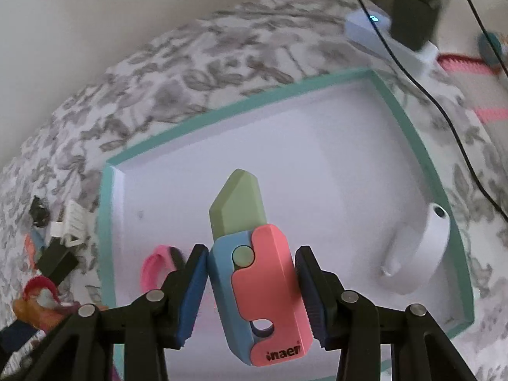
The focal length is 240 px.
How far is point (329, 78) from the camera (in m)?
0.19
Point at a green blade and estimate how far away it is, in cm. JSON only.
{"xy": [237, 209], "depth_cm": 11.9}
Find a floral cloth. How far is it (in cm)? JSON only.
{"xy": [284, 38], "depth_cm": 26.3}
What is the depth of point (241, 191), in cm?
12.1
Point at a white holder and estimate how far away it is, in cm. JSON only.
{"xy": [414, 257], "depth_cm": 11.0}
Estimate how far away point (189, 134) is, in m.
0.22
